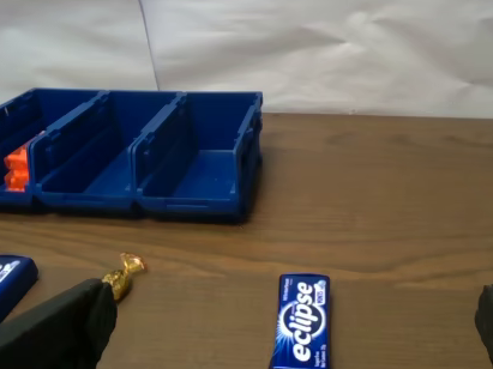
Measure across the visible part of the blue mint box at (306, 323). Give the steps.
Actual size ≈ 3.4 cm
Edges: (277, 323), (329, 324)
Size in the image = sqrt((329 - 277)^2 + (324 - 323)^2) = 52 px
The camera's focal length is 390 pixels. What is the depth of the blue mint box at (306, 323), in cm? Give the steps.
Distance = focal length * actual size / size in the image = 390 * 3.4 / 52 = 25.5 cm
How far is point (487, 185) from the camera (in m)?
0.45
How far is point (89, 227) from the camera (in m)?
0.39
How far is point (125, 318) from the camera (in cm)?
29.4
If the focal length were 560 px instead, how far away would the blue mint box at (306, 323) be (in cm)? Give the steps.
Distance = focal length * actual size / size in the image = 560 * 3.4 / 52 = 36.6 cm
